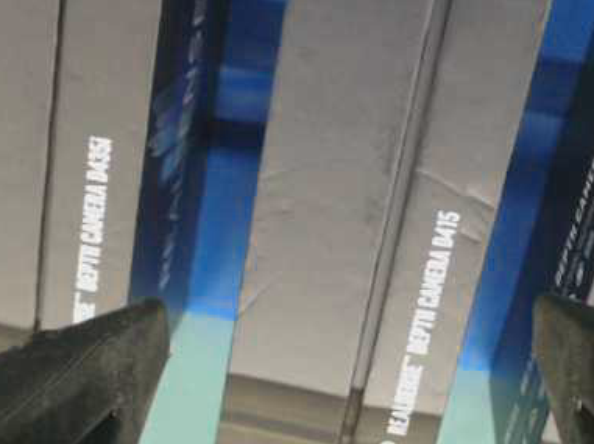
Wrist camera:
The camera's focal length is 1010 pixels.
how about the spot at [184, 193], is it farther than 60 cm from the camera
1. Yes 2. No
2

